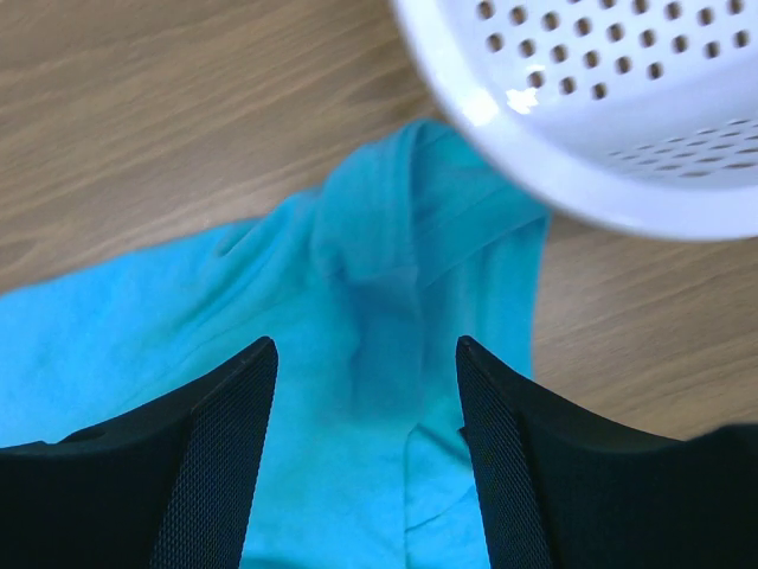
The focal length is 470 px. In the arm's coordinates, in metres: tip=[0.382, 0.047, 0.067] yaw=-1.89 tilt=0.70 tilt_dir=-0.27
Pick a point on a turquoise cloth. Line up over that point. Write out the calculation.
Turquoise cloth: pixel (406, 255)
Spot straight below the gripper: (371, 319)
Offset right in the picture ≈ 0.014 m
Offset up in the picture ≈ 0.027 m
Picture right, in the arm's axes = (cos(yaw), sin(yaw)) = (cos(-1.89), sin(-1.89)) = (-0.314, -0.949)
Picture up, in the arm's axes = (-sin(yaw), cos(yaw)) = (0.949, -0.314)
Move = offset right × picture right + offset up × picture up = 0.014 × (-0.314, -0.949) + 0.027 × (0.949, -0.314) = (0.021, -0.022) m
Goal = tip + move = (0.382, 0.047) + (0.021, -0.022) = (0.403, 0.025) m
Distance to move = √(0.021² + (-0.022)²) = 0.030 m
Lined up before moving (within 0.02 m)? 0.030 ≥ 0.02, so no
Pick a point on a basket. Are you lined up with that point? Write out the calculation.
Basket: pixel (614, 107)
Spot straight below the gripper: (371, 319)
Offset right in the picture ≈ 0.093 m
Offset up in the picture ≈ 0.081 m
Picture right, in the arm's axes = (cos(yaw), sin(yaw)) = (cos(-1.89), sin(-1.89)) = (-0.314, -0.949)
Picture up, in the arm's axes = (-sin(yaw), cos(yaw)) = (0.949, -0.314)
Move = offset right × picture right + offset up × picture up = 0.093 × (-0.314, -0.949) + 0.081 × (0.949, -0.314) = (0.048, -0.114) m
Goal = tip + move = (0.382, 0.047) + (0.048, -0.114) = (0.430, -0.067) m
Distance to move = √(0.048² + (-0.114)²) = 0.124 m
Lined up (within 0.02 m)? 0.124 ≥ 0.02, so no
